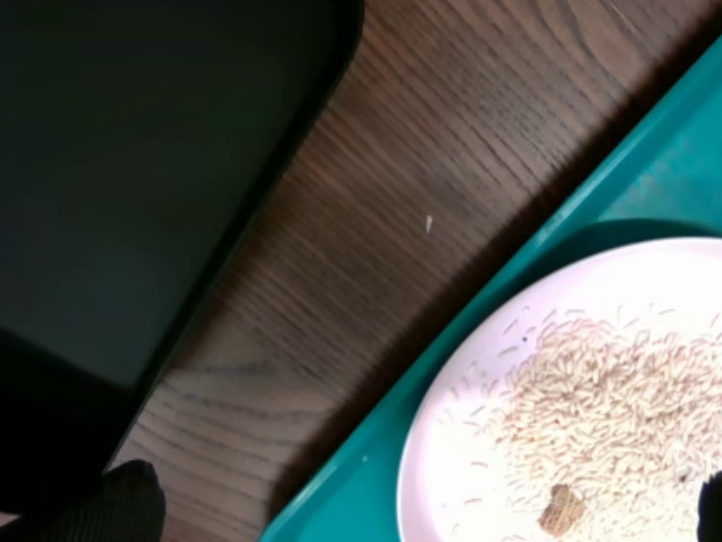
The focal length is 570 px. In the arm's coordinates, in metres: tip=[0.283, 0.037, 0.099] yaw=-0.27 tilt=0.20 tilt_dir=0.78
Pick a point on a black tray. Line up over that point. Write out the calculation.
Black tray: at (98, 106)
Spot straight below the gripper: (403, 303)
Error right in the picture ≈ -0.094 m
Error up in the picture ≈ 0.065 m
Picture right, in the arm's axes = (cos(yaw), sin(yaw)) = (cos(-0.27), sin(-0.27)) = (0.964, -0.267)
Picture up, in the arm's axes = (-sin(yaw), cos(yaw)) = (0.267, 0.964)
Move = error right × picture right + error up × picture up = -0.094 × (0.964, -0.267) + 0.065 × (0.267, 0.964) = (-0.073, 0.088) m
New position = tip + move = (0.283, 0.037) + (-0.073, 0.088) = (0.210, 0.125) m
Distance to move = √((-0.073)² + 0.088²) = 0.114 m
Lined up before moving (within 0.02 m)? 0.114 ≥ 0.02, so no
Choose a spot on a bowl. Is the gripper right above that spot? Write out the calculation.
Bowl: at (696, 275)
Spot straight below the gripper: (403, 303)
Error right in the picture ≈ 0.097 m
Error up in the picture ≈ 0.013 m
Picture right, in the arm's axes = (cos(yaw), sin(yaw)) = (cos(-0.27), sin(-0.27)) = (0.964, -0.267)
Picture up, in the arm's axes = (-sin(yaw), cos(yaw)) = (0.267, 0.964)
Move = error right × picture right + error up × picture up = 0.097 × (0.964, -0.267) + 0.013 × (0.267, 0.964) = (0.097, -0.013) m
New position = tip + move = (0.283, 0.037) + (0.097, -0.013) = (0.380, 0.024) m
Distance to move = √(0.097² + (-0.013)²) = 0.098 m
Lined up (within 0.02 m)? 0.098 ≥ 0.02, so no
